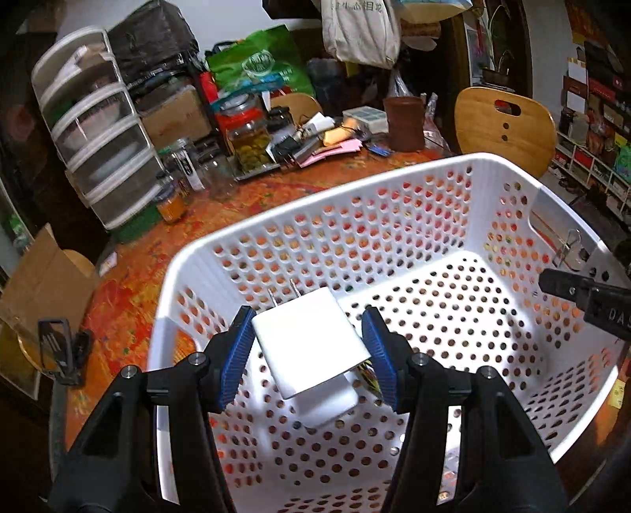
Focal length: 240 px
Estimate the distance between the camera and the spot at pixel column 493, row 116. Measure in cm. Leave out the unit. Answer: 57.8
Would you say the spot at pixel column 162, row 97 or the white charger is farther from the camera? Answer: spot at pixel column 162, row 97
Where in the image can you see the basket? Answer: column 394, row 190
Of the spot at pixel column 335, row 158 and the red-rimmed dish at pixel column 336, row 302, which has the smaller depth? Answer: Not in frame.
